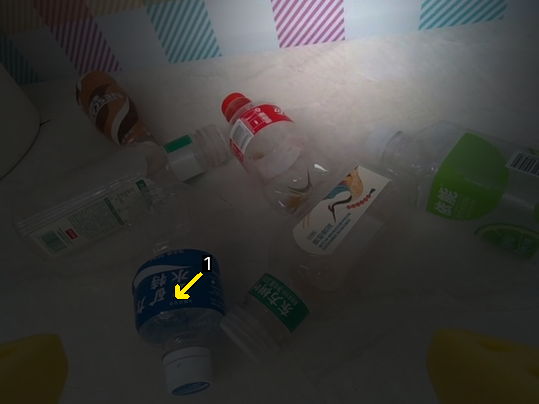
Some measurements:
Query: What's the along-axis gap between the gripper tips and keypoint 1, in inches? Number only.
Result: 4.7
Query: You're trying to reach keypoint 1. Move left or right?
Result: left
